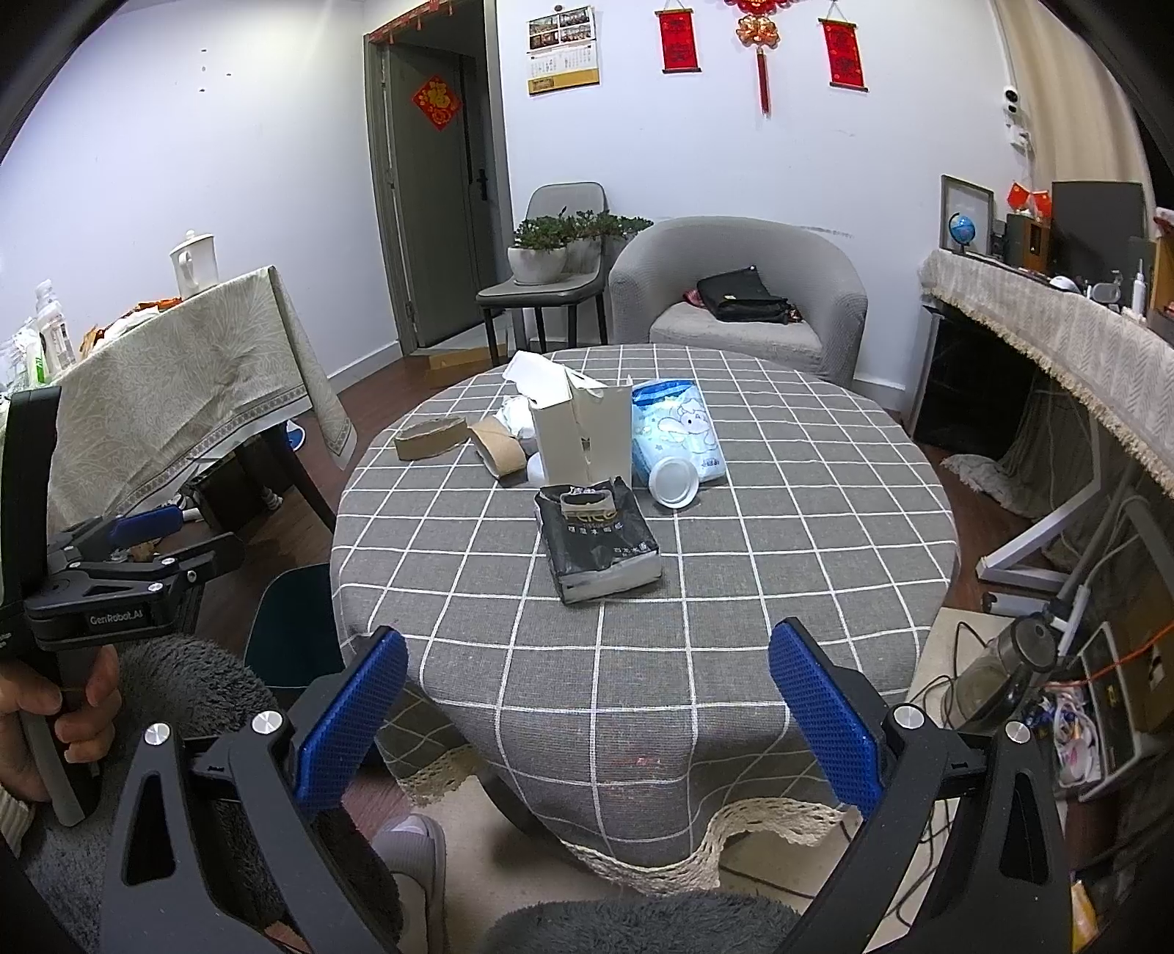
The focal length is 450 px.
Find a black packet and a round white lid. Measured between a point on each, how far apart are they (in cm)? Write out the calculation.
Black packet: at (599, 540), depth ≈ 22.6 cm
Round white lid: at (673, 483), depth ≈ 27.3 cm
Difference across the image ≈ 5.6 cm
Depth difference = 27.3 − 22.6 = 4.7 cm
Straight-line distance = √(difference across the image² + depth difference²) = √(5.6² + 4.7²) = 7.3 cm
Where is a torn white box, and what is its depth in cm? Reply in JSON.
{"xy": [584, 445], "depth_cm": 25.7}
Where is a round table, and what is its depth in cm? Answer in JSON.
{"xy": [771, 558], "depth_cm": 23.4}
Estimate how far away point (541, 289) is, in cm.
142.9
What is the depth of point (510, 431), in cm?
31.7
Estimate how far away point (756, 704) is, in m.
0.16
